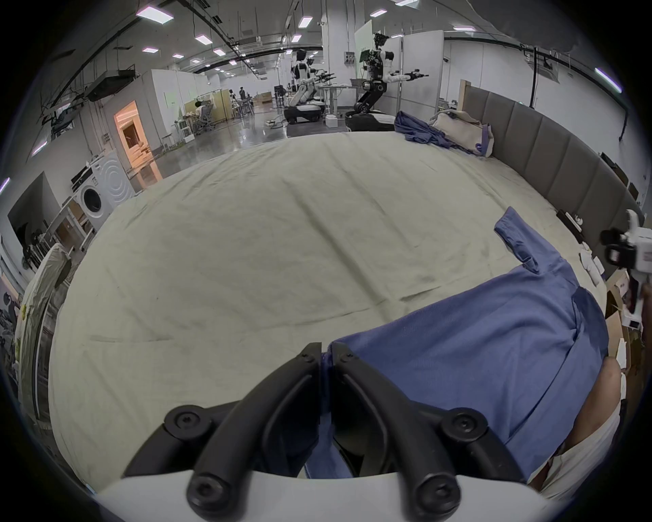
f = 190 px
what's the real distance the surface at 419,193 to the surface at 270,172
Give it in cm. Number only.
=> 37.7
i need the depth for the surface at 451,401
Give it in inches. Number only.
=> 4.9
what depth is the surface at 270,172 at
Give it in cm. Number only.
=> 47.1
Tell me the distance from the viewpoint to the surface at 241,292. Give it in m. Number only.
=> 0.235
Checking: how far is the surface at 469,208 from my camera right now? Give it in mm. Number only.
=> 344
